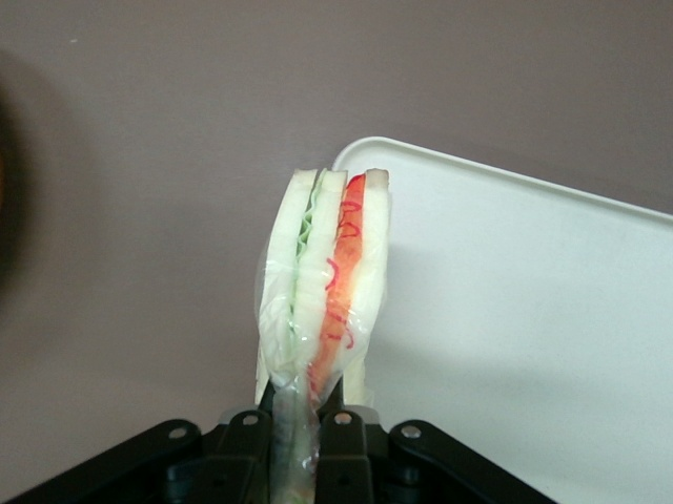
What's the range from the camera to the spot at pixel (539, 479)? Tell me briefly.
316 mm from the camera.
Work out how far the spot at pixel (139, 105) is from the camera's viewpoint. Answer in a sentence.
The spot at pixel (139, 105) sits about 334 mm away.
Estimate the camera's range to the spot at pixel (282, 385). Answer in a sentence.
The camera is 128 mm from the spot at pixel (282, 385).
